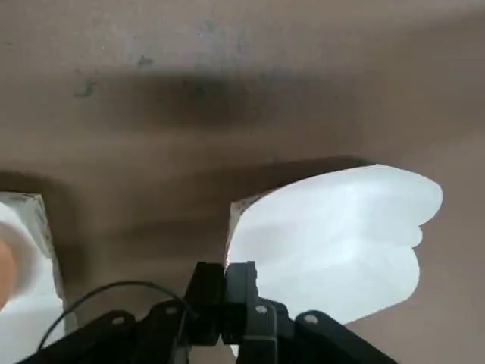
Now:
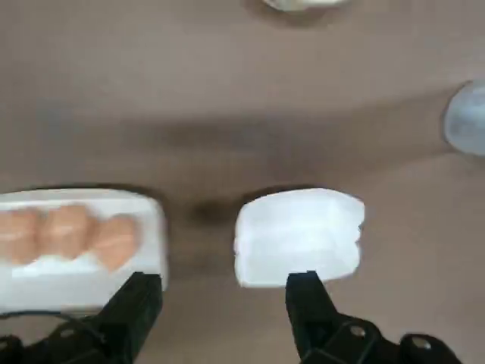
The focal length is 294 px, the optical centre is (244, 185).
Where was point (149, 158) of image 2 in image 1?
[25, 118]
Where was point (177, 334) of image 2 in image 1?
out of view
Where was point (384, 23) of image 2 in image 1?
out of view
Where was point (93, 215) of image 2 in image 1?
out of view
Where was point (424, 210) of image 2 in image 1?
out of view
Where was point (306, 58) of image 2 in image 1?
out of view
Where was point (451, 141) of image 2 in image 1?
out of view
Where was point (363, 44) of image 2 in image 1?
out of view
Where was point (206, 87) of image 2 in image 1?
out of view
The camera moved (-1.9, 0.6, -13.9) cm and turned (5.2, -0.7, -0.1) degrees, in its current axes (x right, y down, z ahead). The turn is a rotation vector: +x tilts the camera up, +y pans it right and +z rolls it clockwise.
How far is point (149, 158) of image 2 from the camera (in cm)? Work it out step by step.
Match in image 1: (25, 118)
Lens distortion: small
With the camera's turn undone = (25, 118) rotated by (-5.2, 0.7, 0.1) degrees = (34, 146)
Parallax in x = 34 − 149 = -115 px
Pixels from centre = 34 − 244 = -210 px
Depth = (focal length × move right − pixels from centre × move ahead) ÷ parallax = (294 × (-1.9) − (-210) × (-13.9)) ÷ (-115) = (-558.6 − 2919) ÷ (-115) = -3477.6 ÷ (-115) = 30.2 cm
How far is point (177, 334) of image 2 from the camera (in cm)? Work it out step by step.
Match in image 1: out of view, so can't triangulate
Estimated depth ≈ 36.8 cm
